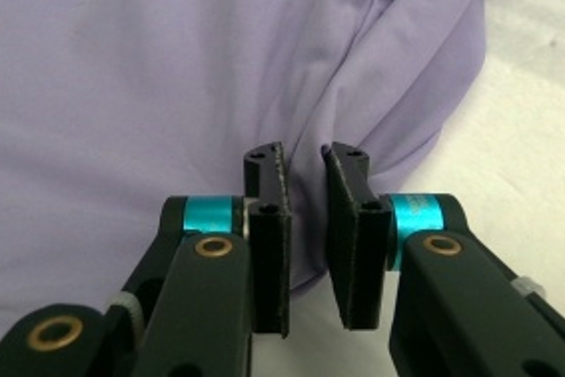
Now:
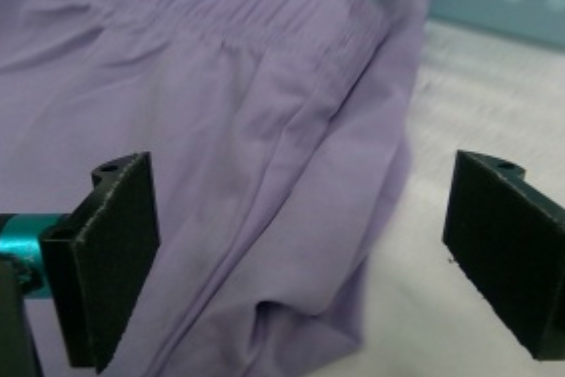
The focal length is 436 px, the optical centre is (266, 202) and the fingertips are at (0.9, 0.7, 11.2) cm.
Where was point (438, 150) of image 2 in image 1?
[534, 40]
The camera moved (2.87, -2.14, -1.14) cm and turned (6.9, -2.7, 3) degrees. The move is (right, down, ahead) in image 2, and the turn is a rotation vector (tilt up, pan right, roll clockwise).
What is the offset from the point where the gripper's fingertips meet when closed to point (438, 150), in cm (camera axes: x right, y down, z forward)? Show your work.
In image 1: (534, 40)
Lens distortion: small
With the camera's turn undone = (534, 40) rotated by (-6.9, 2.7, -3) degrees = (544, 80)
Parallax in x = 544 − 438 = 106 px
Pixels from centre = 544 − 266 = 278 px
Depth = (focal length × move right − pixels from centre × move ahead) ÷ parallax = (436 × 2.87 − 278 × (-1.14)) ÷ 106 = (1251.32 − (-316.92)) ÷ 106 = 1568.24 ÷ 106 = 14.8 cm
Right of the camera = (x − centre x) × depth ÷ focal length = (438 − 266) × 14.8 ÷ 436 = 5.8 cm
Down from the camera = (y − centre y) × depth ÷ focal length = (150 − 202) × 14.8 ÷ 436 = -1.8 cm
Offset = (right, down, depth) − fingertips = (5.8, -1.8, 14.8) − (0.9, 0.7, 11.2) = (4.9, -2.5, 3.6) cm
Is that point where the fingertips would close? no
